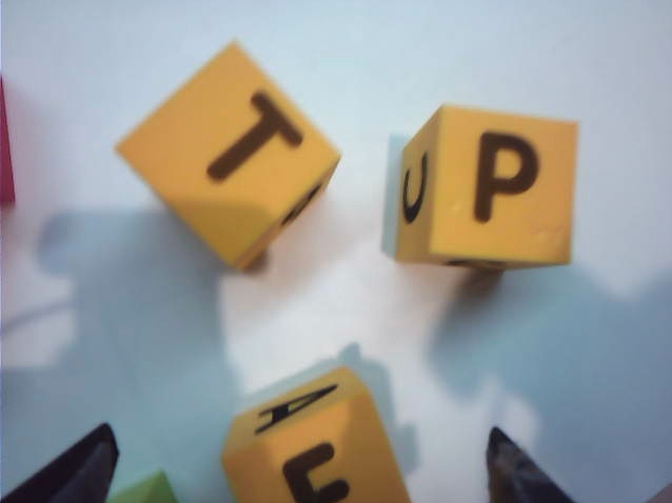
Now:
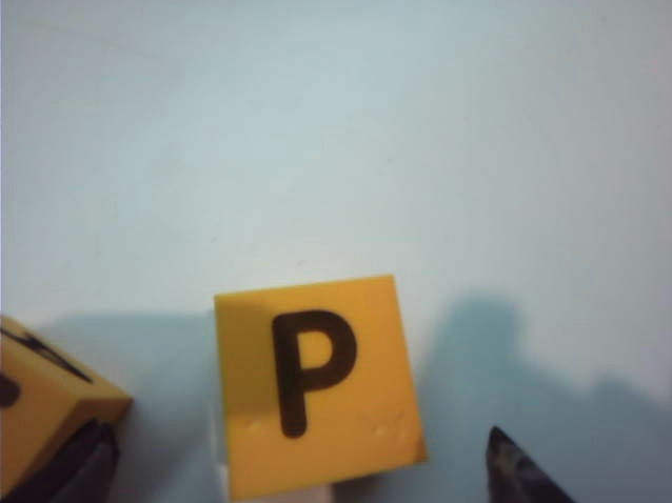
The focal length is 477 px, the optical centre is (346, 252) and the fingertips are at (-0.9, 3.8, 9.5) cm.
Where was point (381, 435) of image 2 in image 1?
[541, 238]
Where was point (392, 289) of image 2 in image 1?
[574, 134]
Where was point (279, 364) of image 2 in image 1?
[480, 168]
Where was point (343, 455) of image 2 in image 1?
[512, 243]
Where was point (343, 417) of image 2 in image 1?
[518, 218]
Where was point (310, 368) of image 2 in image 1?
[500, 178]
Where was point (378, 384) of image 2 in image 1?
[548, 202]
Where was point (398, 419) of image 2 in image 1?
[556, 230]
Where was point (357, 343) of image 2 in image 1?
[540, 168]
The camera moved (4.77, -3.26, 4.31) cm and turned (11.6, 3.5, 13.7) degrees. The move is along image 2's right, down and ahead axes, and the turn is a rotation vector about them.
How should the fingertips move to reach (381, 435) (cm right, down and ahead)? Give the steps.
Same point in image 1: (541, 238)
Lens distortion: small
Corrected for the turn = (541, 238) rotated by (-11.6, -3.5, -13.7) degrees = (512, 292)
Disparity in y = 292 - 435 = -143 px
Pixels from centre = 292 - 252 = 40 px
Depth = (focal length * move down - pixels from centre * move ahead) / disparity = (477 * (-3.26) - 40 * 4.31) / (-143) = (-1555.02 - 172.4) / (-143) = -1727.42 / (-143) = 12.1 cm
Right of the camera = (x - centre x) * depth / focal length = (381 - 346) * 12.1 / 477 = 0.9 cm
Down from the camera = (y - centre y) * depth / focal length = (435 - 252) * 12.1 / 477 = 4.6 cm
Offset = (right, down, depth) - fingertips = (0.9, 4.6, 12.1) - (-0.9, 3.8, 9.5) = (1.8, 0.8, 2.6) cm
Between the fingers? no
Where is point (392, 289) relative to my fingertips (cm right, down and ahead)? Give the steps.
Same point in image 1: (574, 134)
Lens distortion: small
Corrected for the turn = (574, 134) rotated by (-11.6, -3.5, -13.7) degrees = (511, 190)
Disparity in x = 511 - 392 = 119 px
Pixels from centre = 511 - 346 = 165 px
Depth = (focal length * move right - pixels from centre * move ahead) / disparity = (477 * 4.77 - 165 * 4.31) / 119 = (2275.29 - 711.15) / 119 = 1564.14 / 119 = 13.1 cm
Right of the camera = (x - centre x) * depth / focal length = (392 - 346) * 13.1 / 477 = 1.3 cm
Down from the camera = (y - centre y) * depth / focal length = (289 - 252) * 13.1 / 477 = 1.0 cm
Offset = (right, down, depth) - fingertips = (1.3, 1.0, 13.1) - (-0.9, 3.8, 9.5) = (2.2, -2.8, 3.6) cm
Between the fingers? no
